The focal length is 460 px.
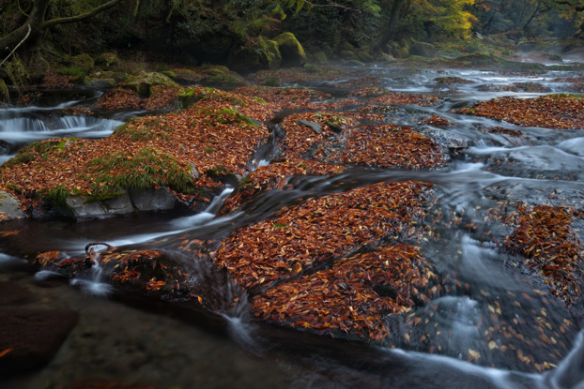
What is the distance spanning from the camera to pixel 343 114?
434 inches

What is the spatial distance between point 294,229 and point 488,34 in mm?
55712

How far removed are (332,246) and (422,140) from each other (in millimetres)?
4597

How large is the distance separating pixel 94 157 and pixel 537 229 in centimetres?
659

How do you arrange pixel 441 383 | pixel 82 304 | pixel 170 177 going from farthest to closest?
1. pixel 170 177
2. pixel 82 304
3. pixel 441 383

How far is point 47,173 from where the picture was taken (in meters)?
7.33

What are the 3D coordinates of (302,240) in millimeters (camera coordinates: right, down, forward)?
(110, 507, 5279)

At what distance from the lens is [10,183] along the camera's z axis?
698 cm

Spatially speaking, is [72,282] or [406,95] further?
[406,95]

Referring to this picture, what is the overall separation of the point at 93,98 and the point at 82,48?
6.43 meters

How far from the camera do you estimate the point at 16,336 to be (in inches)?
146

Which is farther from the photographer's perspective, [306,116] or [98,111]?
[98,111]

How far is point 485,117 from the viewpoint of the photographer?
11445 millimetres

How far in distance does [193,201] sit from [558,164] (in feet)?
19.7

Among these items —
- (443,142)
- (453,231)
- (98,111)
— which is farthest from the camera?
(98,111)

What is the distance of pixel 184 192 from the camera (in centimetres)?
722

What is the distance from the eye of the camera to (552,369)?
12.4 ft

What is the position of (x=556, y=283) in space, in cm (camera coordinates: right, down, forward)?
(240, 80, 443)

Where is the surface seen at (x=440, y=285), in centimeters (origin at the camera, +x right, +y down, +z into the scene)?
(137, 83, 444)

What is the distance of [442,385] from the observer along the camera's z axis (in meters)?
3.59

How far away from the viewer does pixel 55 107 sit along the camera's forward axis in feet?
40.4

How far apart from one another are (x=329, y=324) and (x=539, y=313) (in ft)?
5.93

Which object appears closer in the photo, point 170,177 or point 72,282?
point 72,282
